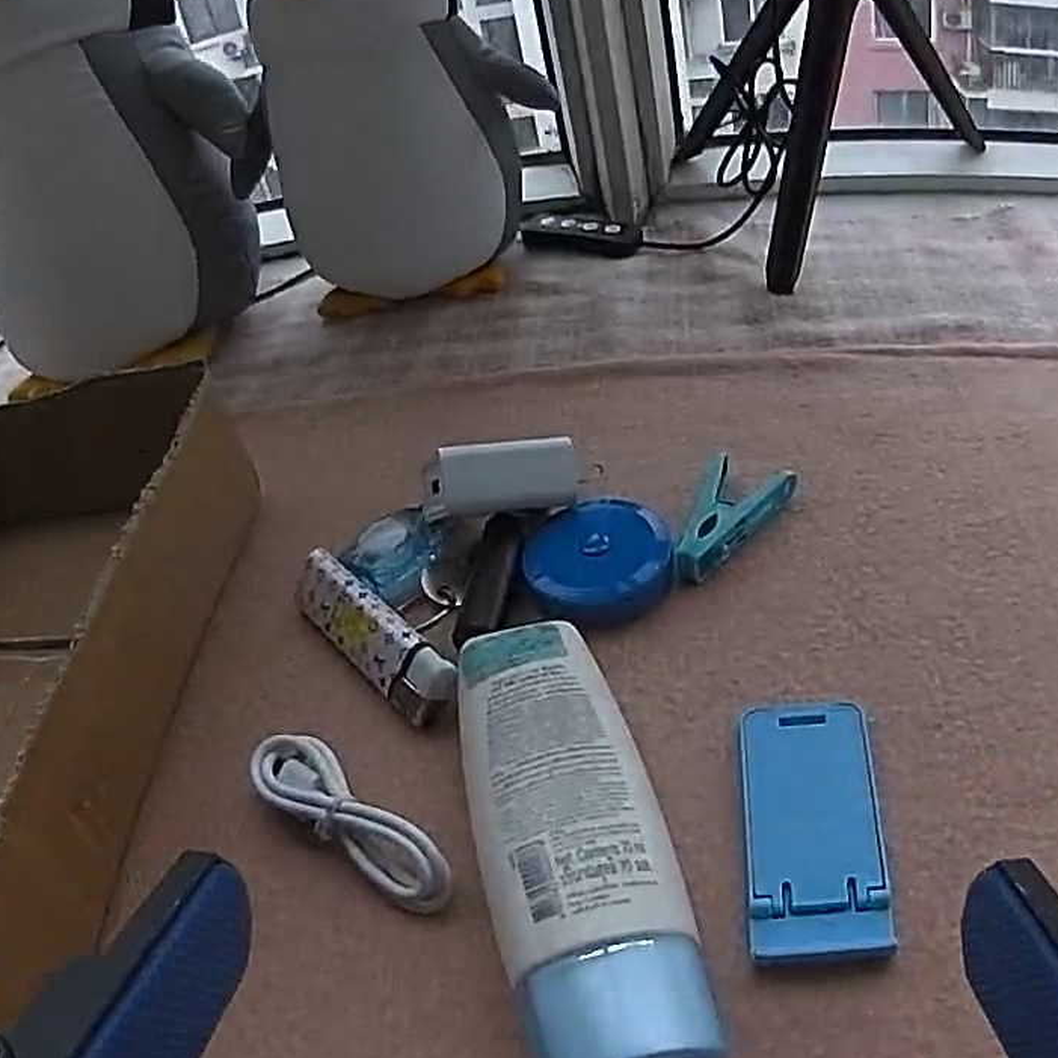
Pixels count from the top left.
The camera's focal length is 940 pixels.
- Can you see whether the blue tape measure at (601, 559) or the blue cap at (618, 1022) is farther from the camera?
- the blue tape measure
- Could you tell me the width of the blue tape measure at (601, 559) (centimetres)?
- approximately 5.0 cm
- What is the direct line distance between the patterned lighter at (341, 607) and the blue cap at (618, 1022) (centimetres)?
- approximately 17.3 cm
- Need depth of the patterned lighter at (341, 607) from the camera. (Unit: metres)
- approximately 0.304 m
